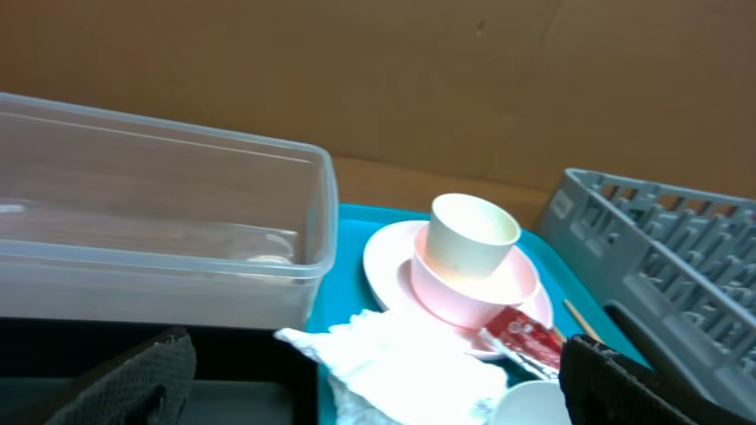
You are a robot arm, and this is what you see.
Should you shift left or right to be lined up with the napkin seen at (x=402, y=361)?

right

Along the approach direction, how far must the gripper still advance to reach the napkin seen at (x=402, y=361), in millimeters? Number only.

107

